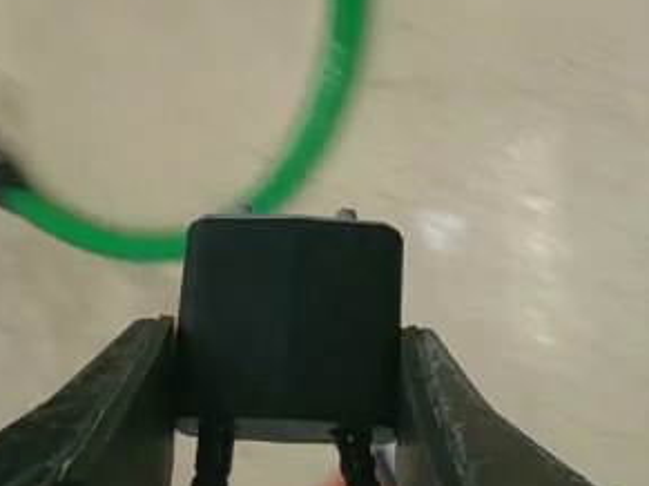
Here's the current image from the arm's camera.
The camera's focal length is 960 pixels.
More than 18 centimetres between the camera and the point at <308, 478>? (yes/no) Yes.
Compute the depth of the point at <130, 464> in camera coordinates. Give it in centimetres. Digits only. 10.4
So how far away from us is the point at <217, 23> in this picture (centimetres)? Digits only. 37.7
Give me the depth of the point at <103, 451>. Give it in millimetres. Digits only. 94
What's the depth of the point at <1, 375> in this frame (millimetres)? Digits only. 527
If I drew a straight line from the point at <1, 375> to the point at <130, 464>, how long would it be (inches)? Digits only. 17.8
